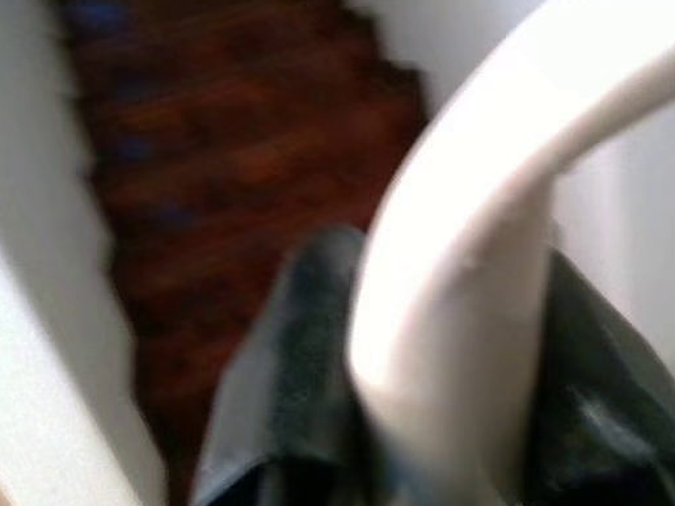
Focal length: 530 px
distance camera point 636,194
(A) 0.45 m
(B) 0.87 m
Answer: B
For point 577,131 and point 114,483, whose distance to the camera is larger?
(A) point 114,483
(B) point 577,131
Answer: A
distance from camera to point 447,447?
(A) 0.06 m
(B) 0.03 m
(C) 0.19 m
(D) 0.10 m
Answer: A
depth of point 582,151
(A) 0.07 m
(B) 0.14 m
(C) 0.63 m
(D) 0.30 m
Answer: A
how far away is point 641,277 from the camera in this shot
(A) 0.44 m
(B) 0.93 m
(C) 1.95 m
Answer: B
Give the depth of point 380,329 relative to the camera.
(A) 0.04 m
(B) 0.02 m
(C) 0.01 m
(D) 0.06 m
Answer: D
How far apart, point to point, are point 380,329 and point 114,483?
(A) 0.85 m
(B) 1.97 m
(C) 1.29 m
Answer: A
